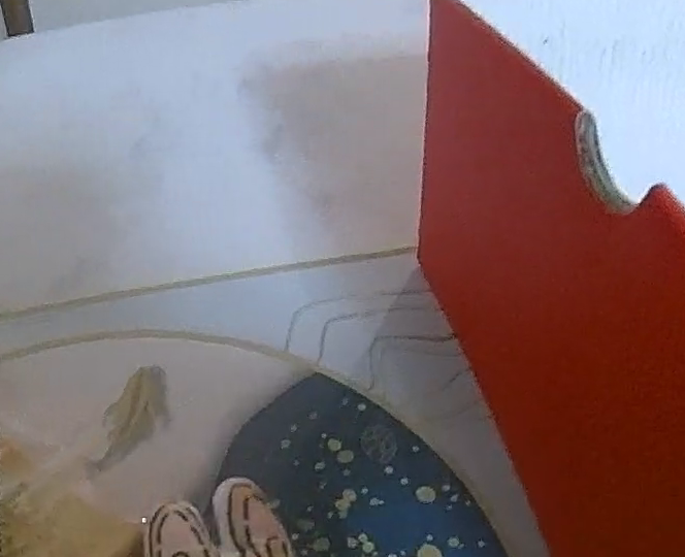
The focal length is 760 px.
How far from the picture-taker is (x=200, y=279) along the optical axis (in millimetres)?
272

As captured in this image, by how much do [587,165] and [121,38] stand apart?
1.227 ft

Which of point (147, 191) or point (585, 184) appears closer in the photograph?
point (585, 184)

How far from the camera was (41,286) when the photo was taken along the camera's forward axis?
272mm

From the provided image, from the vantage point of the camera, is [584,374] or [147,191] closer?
[584,374]

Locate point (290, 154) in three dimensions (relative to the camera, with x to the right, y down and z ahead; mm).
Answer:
(-22, -55, 336)

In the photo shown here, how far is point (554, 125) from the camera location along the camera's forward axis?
6.31 inches

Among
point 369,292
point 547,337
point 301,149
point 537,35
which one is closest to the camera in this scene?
point 547,337

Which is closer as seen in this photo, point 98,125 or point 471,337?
point 471,337

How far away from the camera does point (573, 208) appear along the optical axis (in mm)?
158

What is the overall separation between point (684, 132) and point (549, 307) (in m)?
0.134

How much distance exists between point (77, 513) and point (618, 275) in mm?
133

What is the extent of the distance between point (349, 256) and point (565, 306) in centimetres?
12.4

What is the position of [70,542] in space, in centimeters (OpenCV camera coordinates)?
(-6.3, 6.0, 16.2)

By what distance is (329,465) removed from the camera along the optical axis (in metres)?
0.211

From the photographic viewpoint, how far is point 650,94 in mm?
250

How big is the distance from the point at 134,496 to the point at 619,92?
0.666 feet

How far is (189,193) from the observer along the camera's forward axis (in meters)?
0.314

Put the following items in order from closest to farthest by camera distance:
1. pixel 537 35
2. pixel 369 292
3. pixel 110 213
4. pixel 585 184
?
pixel 585 184 → pixel 537 35 → pixel 369 292 → pixel 110 213

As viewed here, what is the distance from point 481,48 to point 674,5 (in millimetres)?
93

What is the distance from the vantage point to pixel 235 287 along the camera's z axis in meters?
0.269

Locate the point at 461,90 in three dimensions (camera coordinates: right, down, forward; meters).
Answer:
(0.033, -0.052, 0.206)

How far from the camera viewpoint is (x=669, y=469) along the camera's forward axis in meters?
0.128
